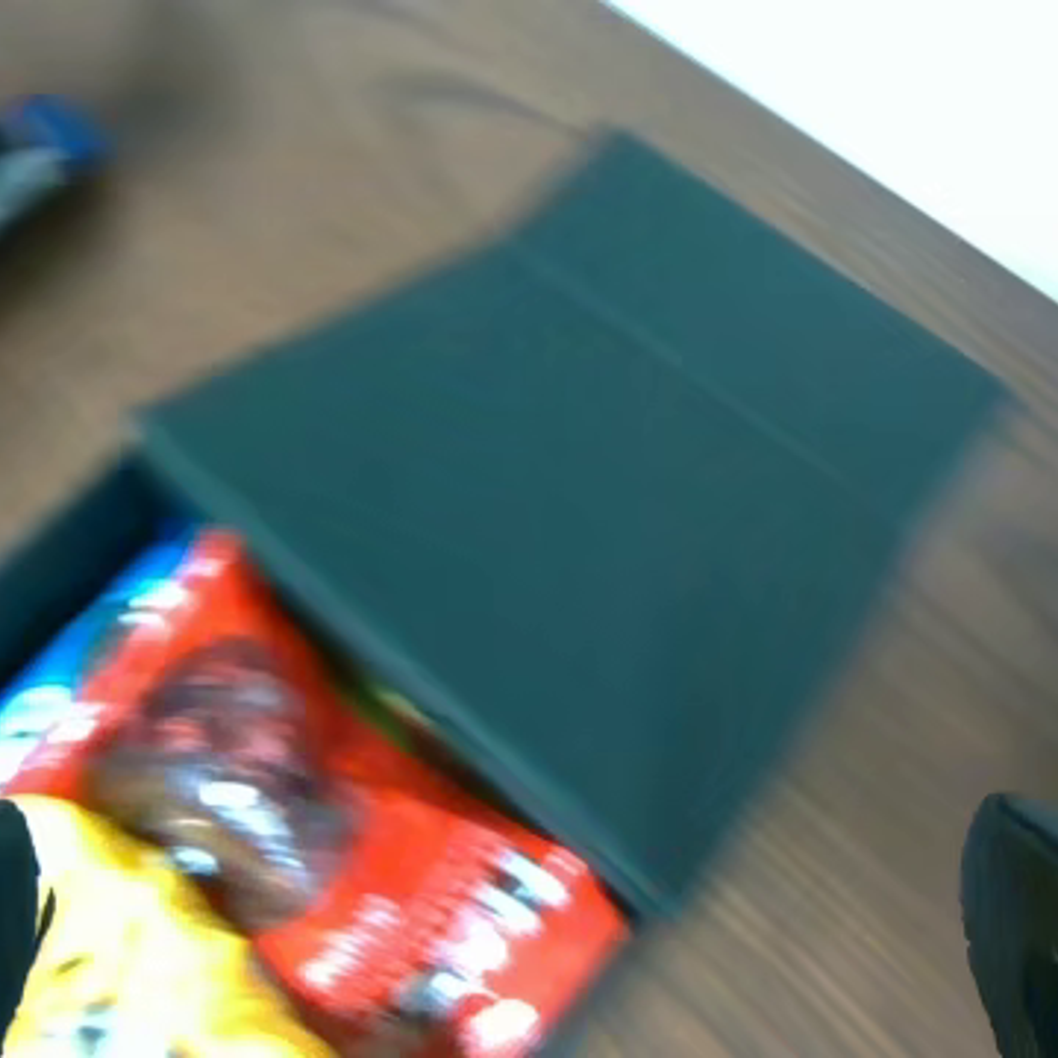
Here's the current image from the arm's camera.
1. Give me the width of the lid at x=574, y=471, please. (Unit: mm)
198 millimetres.
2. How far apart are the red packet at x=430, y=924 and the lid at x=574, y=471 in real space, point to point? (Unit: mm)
148 millimetres.
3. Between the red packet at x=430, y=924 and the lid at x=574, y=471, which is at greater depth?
The lid.
